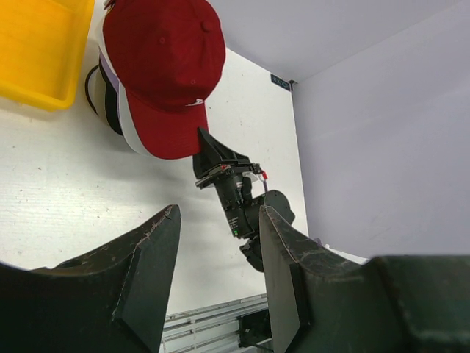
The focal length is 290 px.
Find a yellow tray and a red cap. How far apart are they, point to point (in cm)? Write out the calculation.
Yellow tray: at (42, 32), depth ≈ 50.8 cm
Red cap: at (165, 44), depth ≈ 38.2 cm
Offset in the image plane ≈ 26.0 cm
Depth offset = 50.8 - 38.2 = 12.6 cm
Total distance = sqrt(offset in the image plane^2 + depth offset^2) = sqrt(26.0^2 + 12.6^2) = 28.9 cm
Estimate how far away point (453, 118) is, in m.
0.728
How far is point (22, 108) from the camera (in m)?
0.467
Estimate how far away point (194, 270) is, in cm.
62.5
